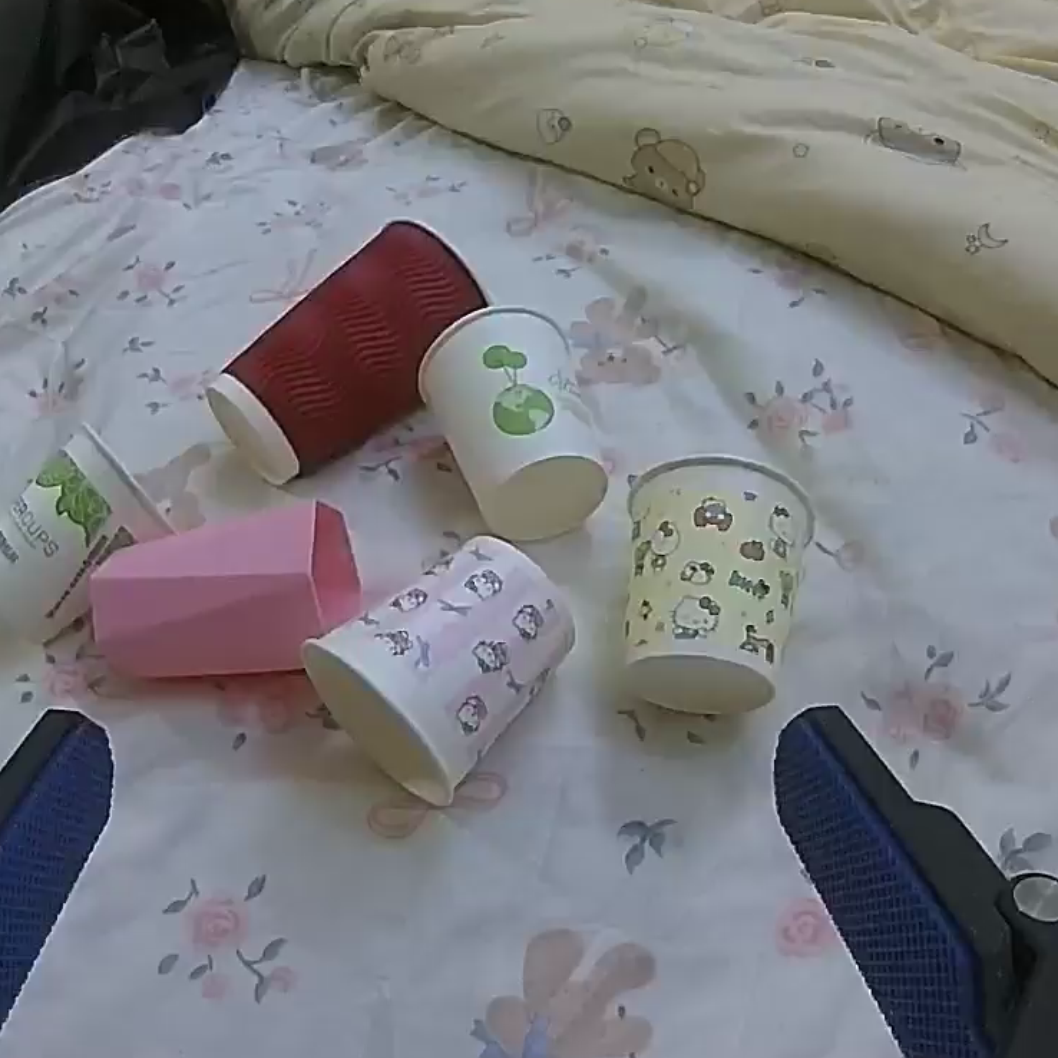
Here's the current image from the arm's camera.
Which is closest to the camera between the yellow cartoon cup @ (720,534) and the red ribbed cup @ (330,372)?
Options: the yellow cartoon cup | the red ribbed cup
the yellow cartoon cup
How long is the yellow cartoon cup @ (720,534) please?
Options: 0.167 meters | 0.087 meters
0.087 meters
